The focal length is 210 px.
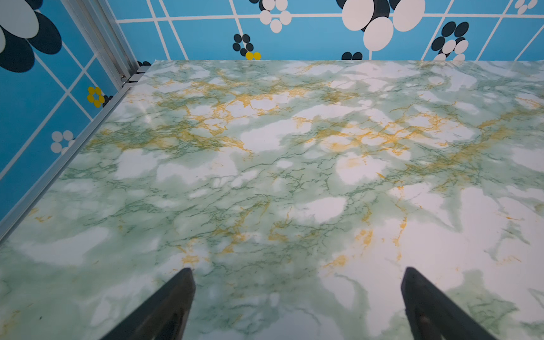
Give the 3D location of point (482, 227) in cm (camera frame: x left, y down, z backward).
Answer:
(-19.6, 5.1, -18.0)

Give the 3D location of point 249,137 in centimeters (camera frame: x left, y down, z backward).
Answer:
(2.7, -4.0, -27.4)

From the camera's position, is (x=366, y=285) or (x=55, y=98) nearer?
(x=366, y=285)

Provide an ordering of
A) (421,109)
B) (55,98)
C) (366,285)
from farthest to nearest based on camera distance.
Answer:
(55,98) → (421,109) → (366,285)

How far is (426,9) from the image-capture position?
0.34 metres

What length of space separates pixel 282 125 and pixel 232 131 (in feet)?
0.22

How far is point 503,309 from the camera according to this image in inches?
5.72

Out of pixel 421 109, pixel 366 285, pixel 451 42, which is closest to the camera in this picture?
pixel 366 285

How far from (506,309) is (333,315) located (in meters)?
0.13

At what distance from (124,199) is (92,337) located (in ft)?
0.35

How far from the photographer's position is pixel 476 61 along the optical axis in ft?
1.21

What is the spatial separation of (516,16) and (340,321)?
57.4cm

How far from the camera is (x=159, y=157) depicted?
0.26m

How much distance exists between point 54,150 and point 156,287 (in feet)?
0.83

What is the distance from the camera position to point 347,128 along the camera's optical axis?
0.873 feet

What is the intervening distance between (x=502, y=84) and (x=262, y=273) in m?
0.47

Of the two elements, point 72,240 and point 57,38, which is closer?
point 72,240

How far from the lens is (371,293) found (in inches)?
6.32

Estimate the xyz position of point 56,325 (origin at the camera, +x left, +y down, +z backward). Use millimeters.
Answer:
(149, 101, -171)

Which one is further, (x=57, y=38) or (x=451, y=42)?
(x=451, y=42)

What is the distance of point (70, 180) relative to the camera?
0.822 ft

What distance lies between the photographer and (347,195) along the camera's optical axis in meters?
0.21

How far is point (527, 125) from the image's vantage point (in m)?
0.25
